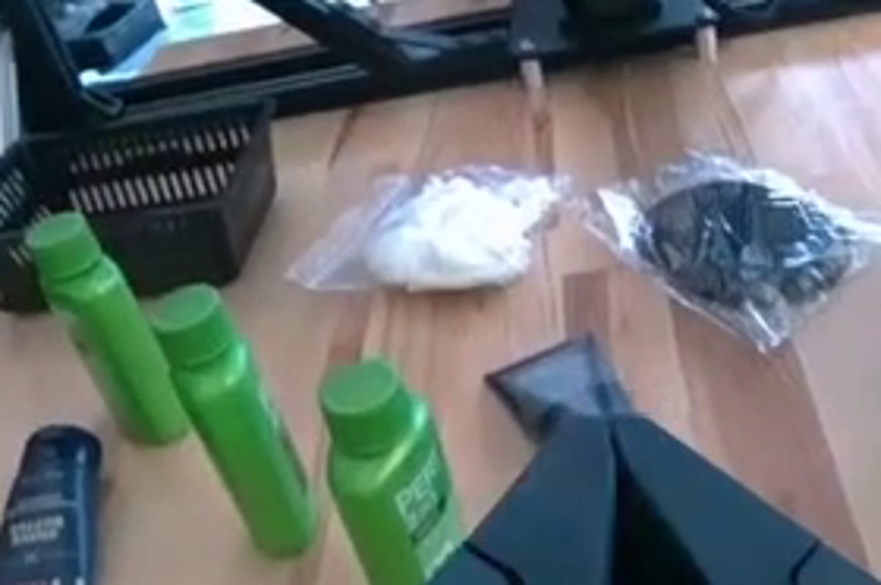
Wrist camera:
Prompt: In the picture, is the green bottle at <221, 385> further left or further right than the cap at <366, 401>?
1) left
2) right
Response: 1

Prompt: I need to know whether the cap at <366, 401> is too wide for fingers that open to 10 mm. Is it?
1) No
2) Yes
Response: 2

